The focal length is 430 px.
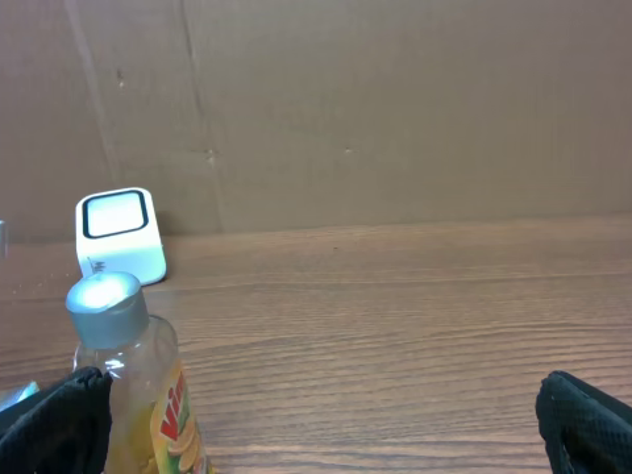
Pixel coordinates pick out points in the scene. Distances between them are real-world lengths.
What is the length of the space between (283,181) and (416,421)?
396mm

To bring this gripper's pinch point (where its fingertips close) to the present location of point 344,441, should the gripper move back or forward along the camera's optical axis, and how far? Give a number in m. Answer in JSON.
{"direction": "forward", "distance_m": 0.205}

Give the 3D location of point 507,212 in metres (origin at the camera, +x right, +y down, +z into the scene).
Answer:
(0.287, -0.036, 0.627)

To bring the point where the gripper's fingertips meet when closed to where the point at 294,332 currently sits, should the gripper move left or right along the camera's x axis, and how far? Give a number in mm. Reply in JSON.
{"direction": "left", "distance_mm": 25}

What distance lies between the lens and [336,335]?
0.408 metres

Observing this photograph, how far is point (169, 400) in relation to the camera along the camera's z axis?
0.670 ft

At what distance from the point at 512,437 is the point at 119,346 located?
261mm

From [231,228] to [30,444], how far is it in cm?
59.0

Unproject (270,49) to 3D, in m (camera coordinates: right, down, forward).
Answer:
(-0.057, -0.238, 0.542)

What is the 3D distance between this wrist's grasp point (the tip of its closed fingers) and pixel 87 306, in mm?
134

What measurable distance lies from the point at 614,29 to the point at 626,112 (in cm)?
11.1

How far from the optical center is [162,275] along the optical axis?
52.6 centimetres

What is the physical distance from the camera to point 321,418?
32.1 centimetres

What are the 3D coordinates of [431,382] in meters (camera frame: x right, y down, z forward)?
(0.094, 0.118, 0.343)

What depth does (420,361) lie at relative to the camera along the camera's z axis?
0.366m

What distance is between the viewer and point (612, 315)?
40.1cm

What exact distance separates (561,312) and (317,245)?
30.6cm

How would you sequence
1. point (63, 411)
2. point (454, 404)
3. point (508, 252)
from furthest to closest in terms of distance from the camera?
point (508, 252) → point (454, 404) → point (63, 411)

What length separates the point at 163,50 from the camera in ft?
1.801

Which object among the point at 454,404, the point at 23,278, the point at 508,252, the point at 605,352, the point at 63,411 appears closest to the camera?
the point at 63,411

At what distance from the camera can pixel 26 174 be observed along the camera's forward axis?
633 mm

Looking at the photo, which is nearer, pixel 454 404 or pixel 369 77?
pixel 454 404

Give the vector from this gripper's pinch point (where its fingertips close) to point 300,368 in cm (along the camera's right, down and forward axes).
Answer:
(-1.7, 7.9, 27.8)

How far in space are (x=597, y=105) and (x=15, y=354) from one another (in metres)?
0.739

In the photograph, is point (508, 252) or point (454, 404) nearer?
point (454, 404)

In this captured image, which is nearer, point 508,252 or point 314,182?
point 508,252

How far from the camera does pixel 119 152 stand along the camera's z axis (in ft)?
2.006
